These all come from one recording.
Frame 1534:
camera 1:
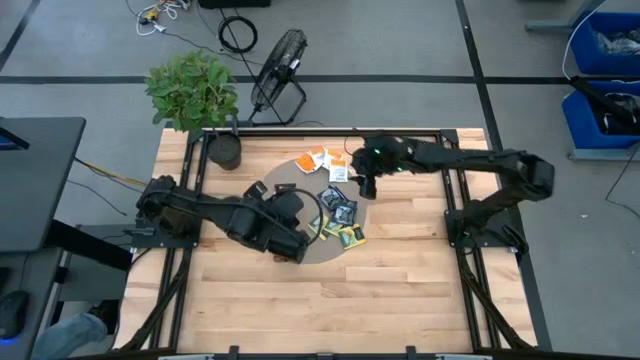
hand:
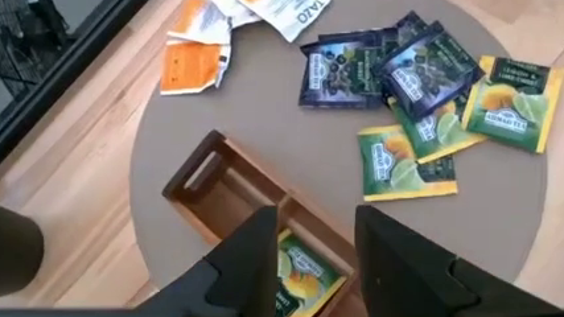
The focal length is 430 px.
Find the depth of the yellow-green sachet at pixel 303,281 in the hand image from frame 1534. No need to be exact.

0.33 m.

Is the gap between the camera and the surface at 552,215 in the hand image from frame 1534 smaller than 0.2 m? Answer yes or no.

No.

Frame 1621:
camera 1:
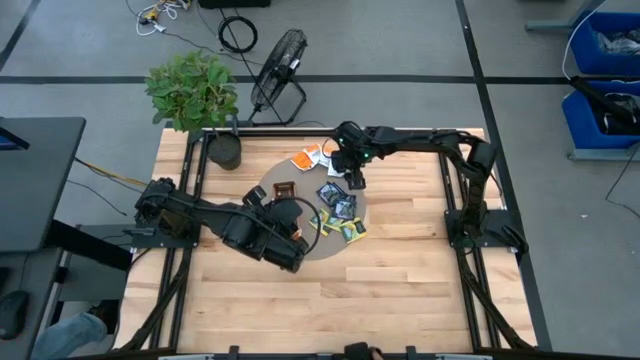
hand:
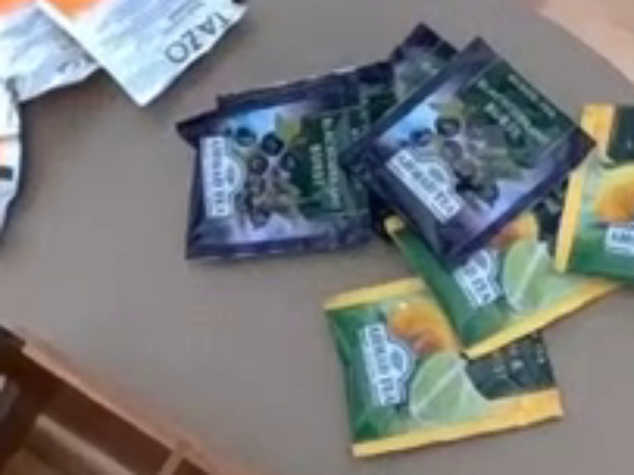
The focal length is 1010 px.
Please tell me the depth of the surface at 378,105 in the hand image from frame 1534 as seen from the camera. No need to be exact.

0.38 m.

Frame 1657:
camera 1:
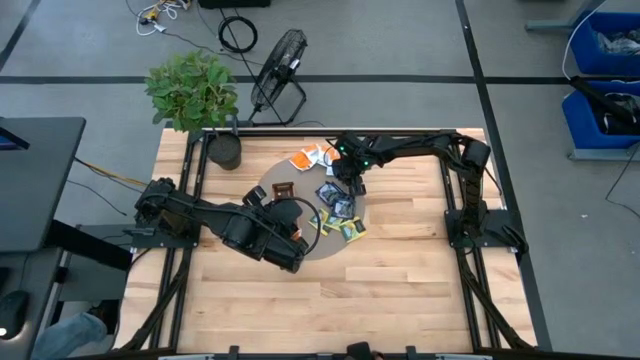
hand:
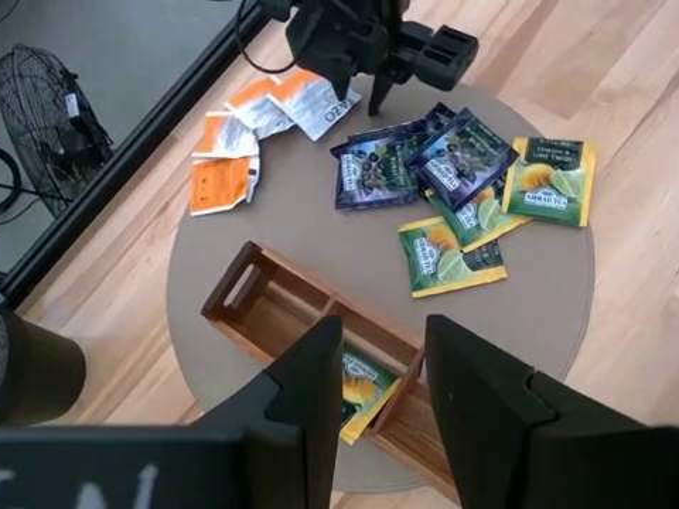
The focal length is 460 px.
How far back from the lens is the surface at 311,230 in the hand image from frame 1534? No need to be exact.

0.36 m.

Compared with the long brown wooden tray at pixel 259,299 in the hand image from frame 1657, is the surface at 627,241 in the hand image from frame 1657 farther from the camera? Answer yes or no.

No.

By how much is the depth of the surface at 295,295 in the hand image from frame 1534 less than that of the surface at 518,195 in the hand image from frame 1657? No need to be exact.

0.05 m.

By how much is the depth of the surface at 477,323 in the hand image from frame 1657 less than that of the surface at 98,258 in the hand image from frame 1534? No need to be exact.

0.06 m.

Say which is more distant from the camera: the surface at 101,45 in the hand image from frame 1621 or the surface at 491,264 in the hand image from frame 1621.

The surface at 101,45 in the hand image from frame 1621.

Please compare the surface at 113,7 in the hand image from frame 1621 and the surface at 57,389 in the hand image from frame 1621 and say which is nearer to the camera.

The surface at 57,389 in the hand image from frame 1621.

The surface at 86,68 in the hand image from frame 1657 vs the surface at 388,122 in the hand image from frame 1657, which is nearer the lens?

The surface at 388,122 in the hand image from frame 1657.

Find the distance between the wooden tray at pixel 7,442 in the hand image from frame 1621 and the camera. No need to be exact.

0.38 m.

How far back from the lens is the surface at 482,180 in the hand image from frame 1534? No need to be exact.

0.35 m.

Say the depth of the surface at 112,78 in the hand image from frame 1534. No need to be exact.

0.48 m.

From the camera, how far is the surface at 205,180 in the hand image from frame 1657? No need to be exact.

0.47 m.

